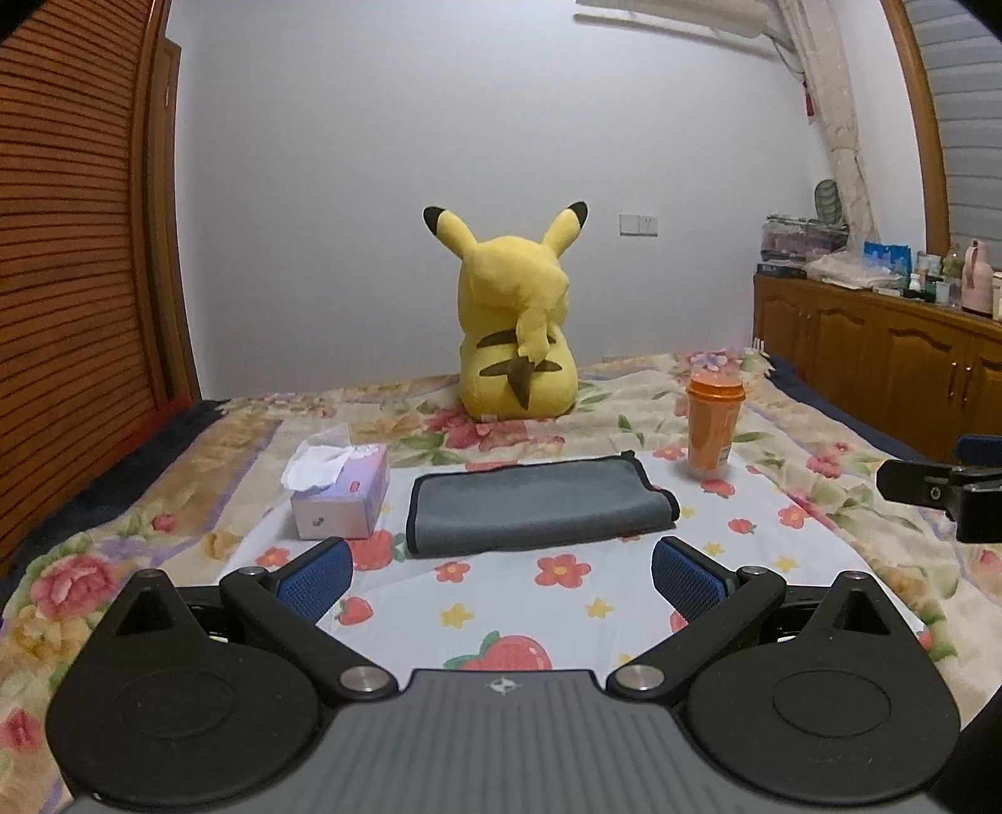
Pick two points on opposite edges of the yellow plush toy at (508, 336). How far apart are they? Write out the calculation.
Physical span ~ 35.6 cm
Opposite edges: (506, 236), (511, 418)
Span in pixels = sqrt((511 - 506)**2 + (418 - 236)**2) = 182 px
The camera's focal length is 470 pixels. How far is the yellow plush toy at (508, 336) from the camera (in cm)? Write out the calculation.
Depth = focal length * physical span / span in pixels = 470 * 35.6 / 182 = 91.9 cm
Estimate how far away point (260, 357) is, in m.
1.809
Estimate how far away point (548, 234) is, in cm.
94.8
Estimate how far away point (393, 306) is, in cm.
180.8
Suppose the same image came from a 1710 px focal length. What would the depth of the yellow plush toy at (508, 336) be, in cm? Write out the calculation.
Depth = focal length * physical span / span in pixels = 1710 * 35.6 / 182 = 334.5 cm
